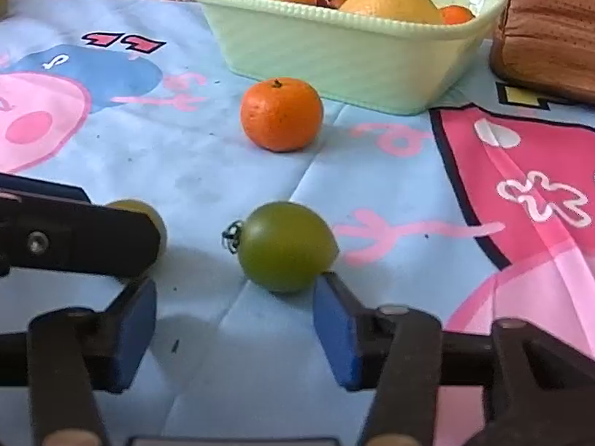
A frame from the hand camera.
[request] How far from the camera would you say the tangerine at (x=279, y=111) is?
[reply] Its depth is about 24.1 cm.
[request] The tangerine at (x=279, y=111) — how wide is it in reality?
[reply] About 3.8 cm, judging by the image.
